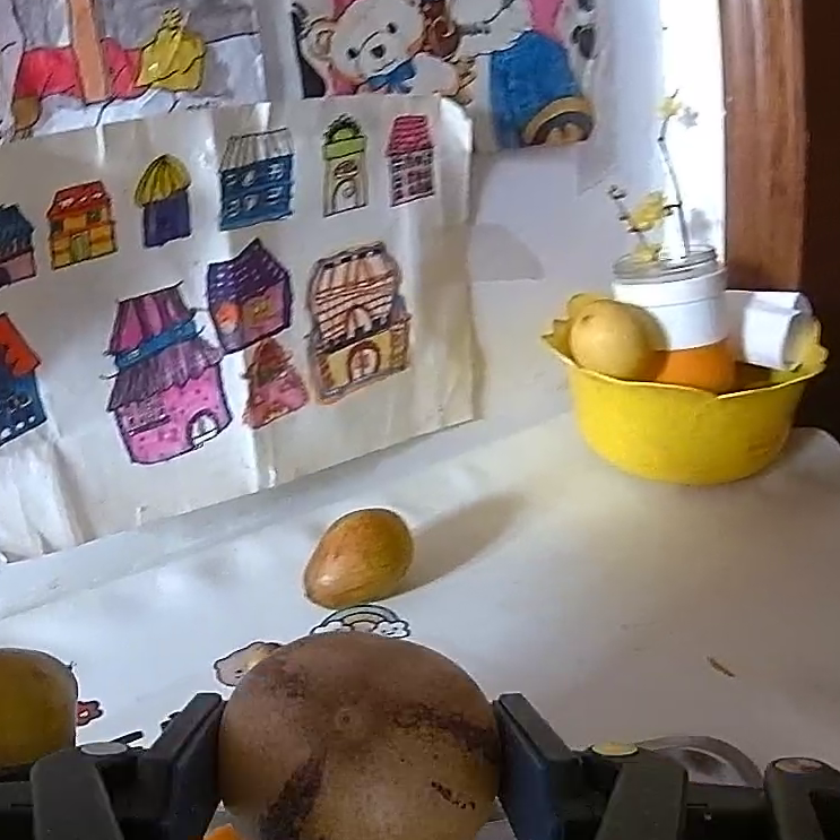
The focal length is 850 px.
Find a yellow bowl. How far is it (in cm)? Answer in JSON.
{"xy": [667, 433], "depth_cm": 55.1}
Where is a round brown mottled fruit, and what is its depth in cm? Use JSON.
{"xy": [360, 755], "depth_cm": 11.4}
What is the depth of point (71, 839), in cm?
7.4
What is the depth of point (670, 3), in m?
0.581
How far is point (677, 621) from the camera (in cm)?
47.1
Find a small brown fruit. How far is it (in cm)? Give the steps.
Pixel: (360, 561)
Endpoints: (304, 569), (413, 545)
Size in the image = sqrt((413 - 304)^2 + (569 - 545)^2) = 112 px
Real size ≈ 6.7 cm
Depth = focal length * real size / size in the image = 850 * 6.7 / 112 = 50.8 cm
